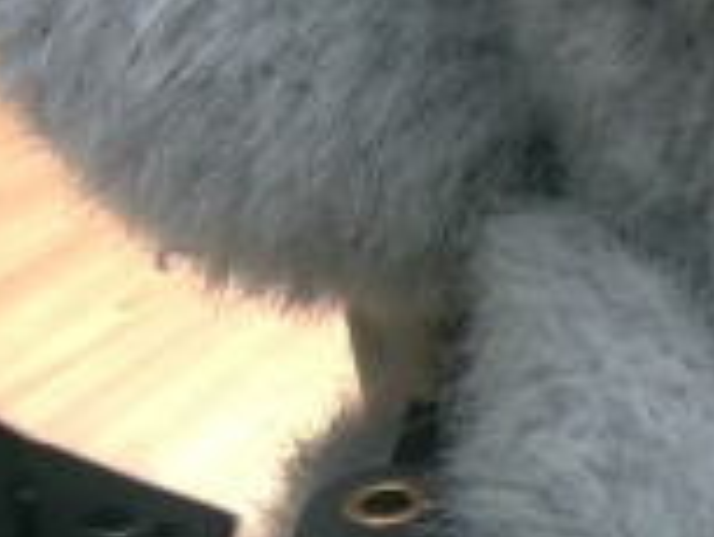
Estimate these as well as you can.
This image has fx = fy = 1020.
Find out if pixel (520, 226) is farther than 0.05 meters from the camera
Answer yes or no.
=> yes
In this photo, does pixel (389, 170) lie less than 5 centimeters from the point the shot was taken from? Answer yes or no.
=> no
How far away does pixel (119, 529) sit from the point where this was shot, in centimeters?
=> 33.4 centimeters
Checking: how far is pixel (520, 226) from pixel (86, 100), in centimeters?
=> 3.8 centimeters
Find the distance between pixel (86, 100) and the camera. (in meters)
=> 0.093 meters
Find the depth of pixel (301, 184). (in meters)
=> 0.092 meters
